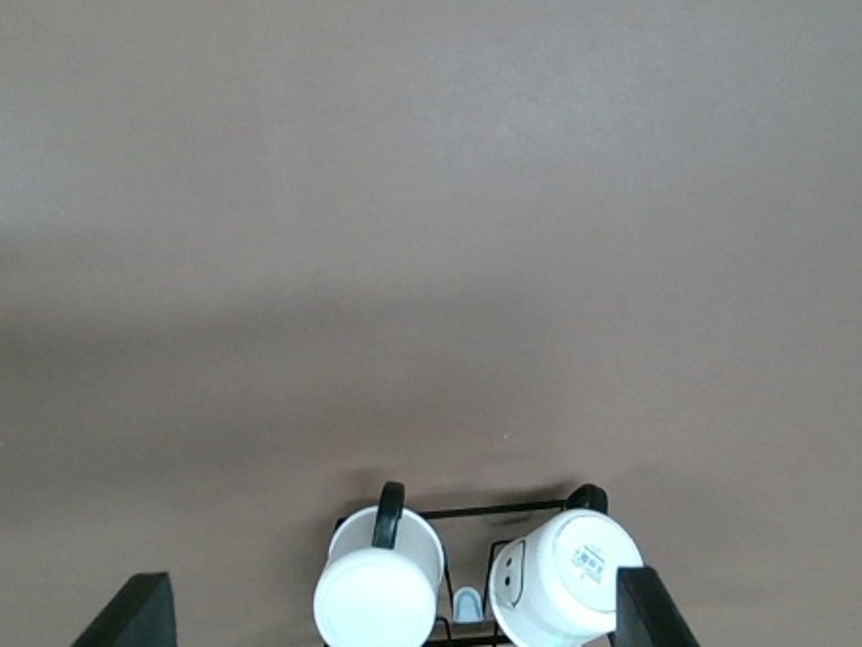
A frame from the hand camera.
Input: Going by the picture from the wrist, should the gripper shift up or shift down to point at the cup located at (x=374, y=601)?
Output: down
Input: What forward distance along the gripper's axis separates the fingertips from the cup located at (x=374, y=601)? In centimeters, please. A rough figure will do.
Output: 33 cm
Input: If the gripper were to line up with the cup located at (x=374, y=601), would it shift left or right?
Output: left
